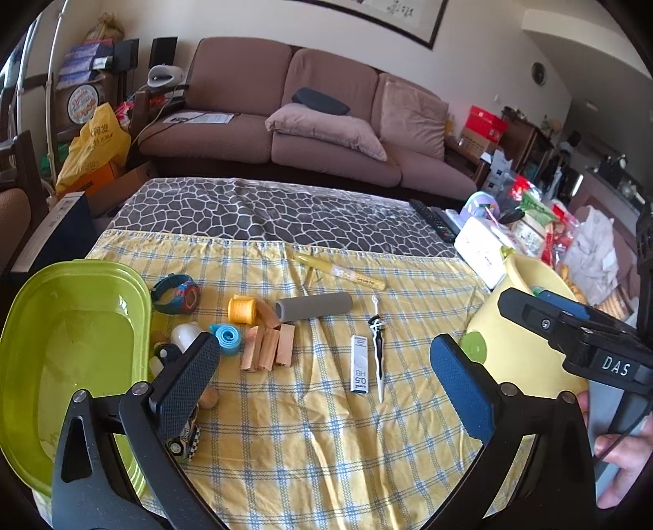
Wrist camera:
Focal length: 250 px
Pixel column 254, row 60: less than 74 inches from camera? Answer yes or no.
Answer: yes
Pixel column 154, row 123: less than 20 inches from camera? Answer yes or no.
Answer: no
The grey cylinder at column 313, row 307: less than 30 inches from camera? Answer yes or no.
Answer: yes
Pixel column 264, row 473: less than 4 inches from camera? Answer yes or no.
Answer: no
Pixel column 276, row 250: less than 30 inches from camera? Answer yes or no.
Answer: yes
